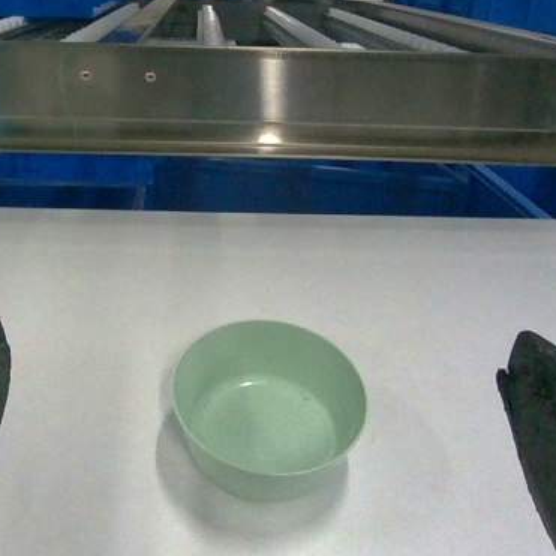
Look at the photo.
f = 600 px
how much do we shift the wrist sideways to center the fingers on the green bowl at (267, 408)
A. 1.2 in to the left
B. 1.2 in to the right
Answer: B
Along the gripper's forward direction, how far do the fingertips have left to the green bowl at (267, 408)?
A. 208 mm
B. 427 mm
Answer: A
